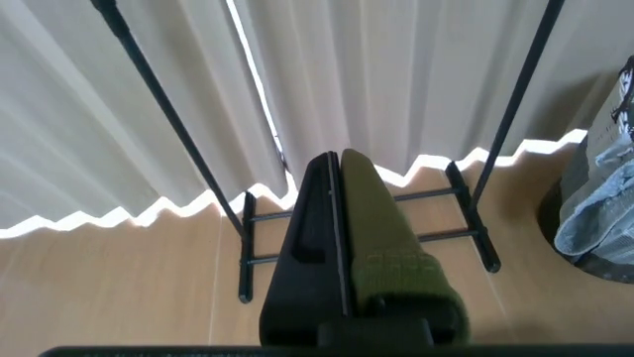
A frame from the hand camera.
Between the point at (58,76) and the point at (499,222), the nearer to the camera turns out to be the point at (58,76).
The direct distance between the point at (499,222) and the point at (58,76) works out to 127.9 centimetres.
The point at (481,154) is farther from the camera than the point at (400,99) by 25.1 centimetres.
